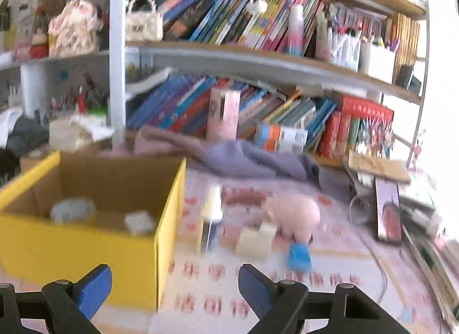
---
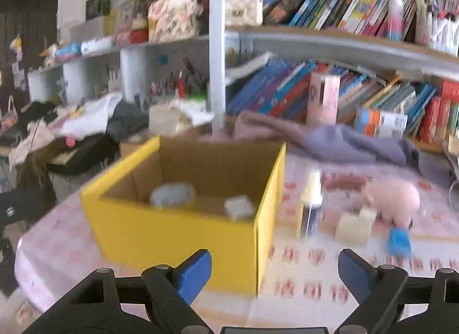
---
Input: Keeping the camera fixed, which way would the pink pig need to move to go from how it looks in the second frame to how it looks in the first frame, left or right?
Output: left
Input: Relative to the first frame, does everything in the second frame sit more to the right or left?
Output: right
